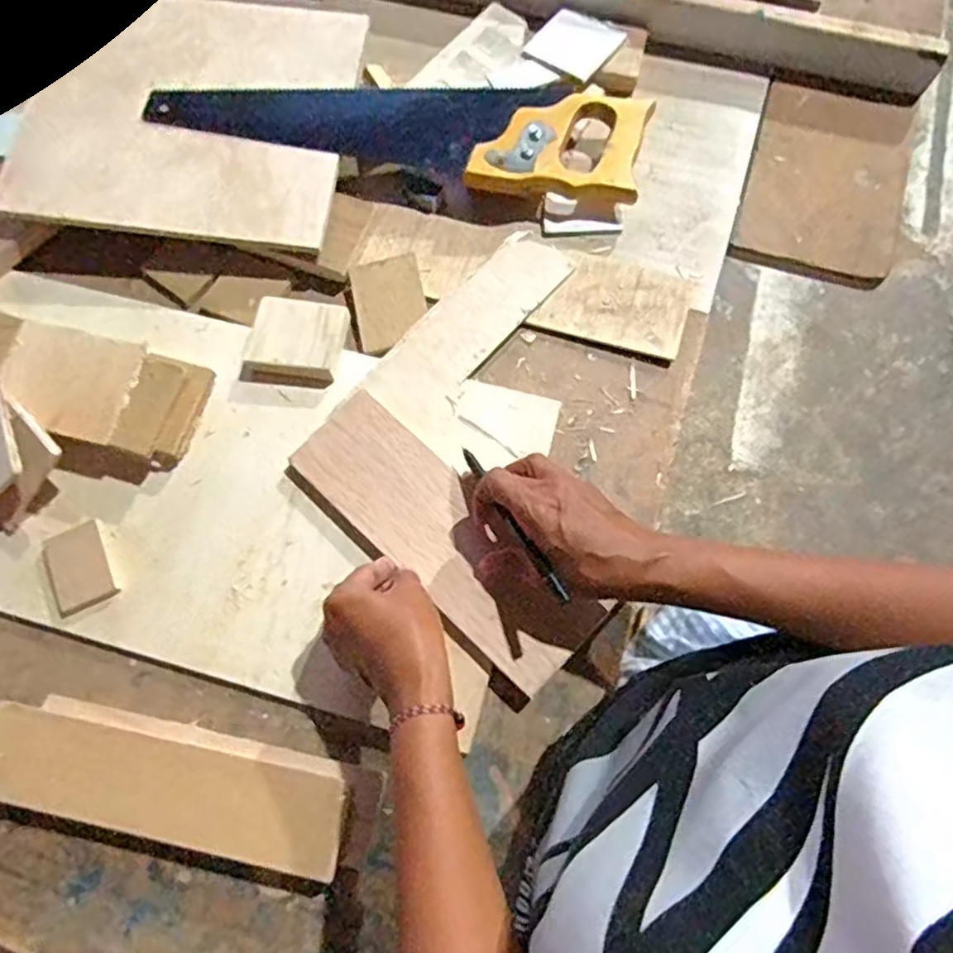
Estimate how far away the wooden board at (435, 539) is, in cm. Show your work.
Edge pixels: (324, 420), (566, 664)
Real size: about 24.3 cm
Apparent size = sqrt((566 - 324)^2 + (664 - 420)^2) = 344 px
Focal length: about 660 px
Distance = focal length * real size / apparent size = 660 * 24.3 / 344 = 46.6 cm
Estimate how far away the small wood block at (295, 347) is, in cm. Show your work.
Edge pixels: (248, 336), (344, 349)
Real size: about 7.4 cm
Apparent size = sqrt((344 - 248)^2 + (349 - 336)^2) = 97 px
Distance = focal length * real size / apparent size = 660 * 7.4 / 97 = 50.4 cm
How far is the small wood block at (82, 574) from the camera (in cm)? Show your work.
Edge pixels: (69, 528), (93, 606)
Real size: about 5.7 cm
Apparent size = sqrt((93 - 69)^2 + (606 - 528)^2) = 82 px
Distance = focal length * real size / apparent size = 660 * 5.7 / 82 = 45.9 cm
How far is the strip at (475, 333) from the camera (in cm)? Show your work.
Edge pixels: (547, 244), (396, 418)
Real size: about 18.0 cm
Apparent size = sqrt((547 - 396)^2 + (418 - 244)^2) = 230 px
Distance = focal length * real size / apparent size = 660 * 18.0 / 230 = 51.7 cm
